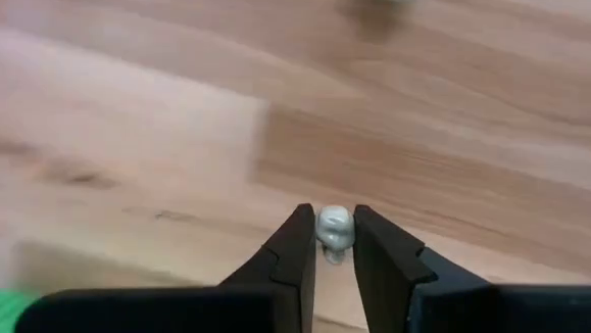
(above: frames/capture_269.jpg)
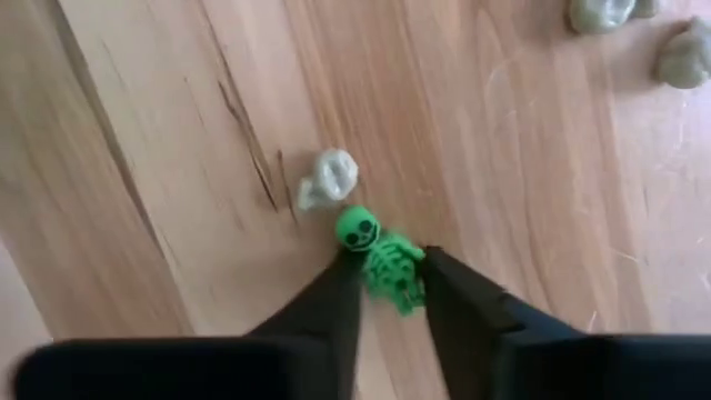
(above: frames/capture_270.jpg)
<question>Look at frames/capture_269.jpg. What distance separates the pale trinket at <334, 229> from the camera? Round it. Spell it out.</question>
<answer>Four inches</answer>
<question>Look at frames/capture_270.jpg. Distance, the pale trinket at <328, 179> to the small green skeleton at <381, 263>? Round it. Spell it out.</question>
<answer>One inch</answer>
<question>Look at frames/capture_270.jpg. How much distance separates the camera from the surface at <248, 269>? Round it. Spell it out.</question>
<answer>Four inches</answer>
